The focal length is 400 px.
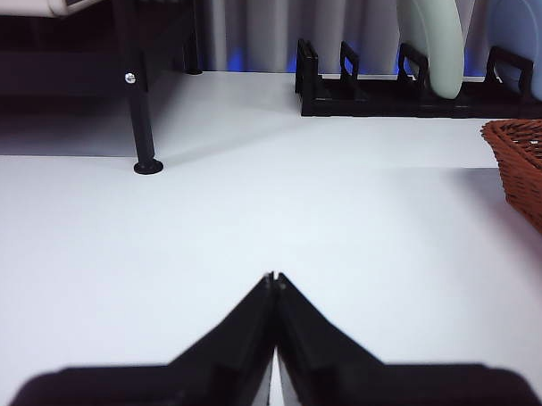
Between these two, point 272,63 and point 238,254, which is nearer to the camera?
point 238,254

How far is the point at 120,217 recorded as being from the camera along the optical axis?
1.165ft

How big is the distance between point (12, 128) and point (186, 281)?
363mm

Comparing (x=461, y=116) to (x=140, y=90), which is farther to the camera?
(x=461, y=116)

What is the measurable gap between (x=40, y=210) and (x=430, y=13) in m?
0.475

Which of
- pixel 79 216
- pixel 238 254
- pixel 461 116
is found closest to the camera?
pixel 238 254

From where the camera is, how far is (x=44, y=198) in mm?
377

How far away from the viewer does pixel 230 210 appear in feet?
1.205

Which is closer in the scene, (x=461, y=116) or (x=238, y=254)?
(x=238, y=254)

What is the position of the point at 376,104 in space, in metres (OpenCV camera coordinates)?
(0.146, -0.137, 0.564)

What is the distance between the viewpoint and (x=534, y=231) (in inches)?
13.79

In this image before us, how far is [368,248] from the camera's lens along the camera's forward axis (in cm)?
32.5

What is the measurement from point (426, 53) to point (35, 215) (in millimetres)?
491

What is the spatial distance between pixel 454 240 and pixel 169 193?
25.8 centimetres

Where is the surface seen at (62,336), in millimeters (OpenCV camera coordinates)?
(-127, 82, 249)

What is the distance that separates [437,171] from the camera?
437mm

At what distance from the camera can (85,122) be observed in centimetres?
52.4

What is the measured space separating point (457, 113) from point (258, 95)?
0.292 meters

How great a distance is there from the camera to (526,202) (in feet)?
1.149

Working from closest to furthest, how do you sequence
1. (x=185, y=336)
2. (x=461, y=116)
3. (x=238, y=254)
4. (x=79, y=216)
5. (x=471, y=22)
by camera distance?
(x=185, y=336) < (x=238, y=254) < (x=79, y=216) < (x=461, y=116) < (x=471, y=22)

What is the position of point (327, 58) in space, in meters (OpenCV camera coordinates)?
(0.105, -0.270, 0.758)

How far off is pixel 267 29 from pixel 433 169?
437mm

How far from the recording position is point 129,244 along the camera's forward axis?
0.323 m
